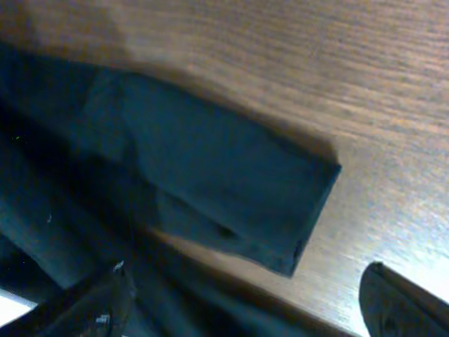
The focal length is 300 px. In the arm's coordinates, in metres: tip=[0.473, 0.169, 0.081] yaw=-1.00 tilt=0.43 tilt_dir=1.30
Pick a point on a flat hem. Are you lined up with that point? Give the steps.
Flat hem: at (308, 215)
Spot straight below the gripper: (283, 218)
Offset right in the image ≈ 0.012 m
Offset up in the image ≈ 0.003 m
Image right, in the arm's axes = (cos(yaw), sin(yaw)) = (cos(-1.00), sin(-1.00)) = (0.540, -0.841)
Image up, in the arm's axes = (-sin(yaw), cos(yaw)) = (0.841, 0.540)
Move = offset right * image right + offset up * image up = 0.012 * (0.540, -0.841) + 0.003 * (0.841, 0.540) = (0.009, -0.008) m
Target = tip + move = (0.473, 0.169) + (0.009, -0.008) = (0.482, 0.161) m
Length of the move = sqrt(0.009^2 + (-0.008)^2) = 0.012 m
Lined up (within 0.02 m)? 0.012 < 0.02, so yes
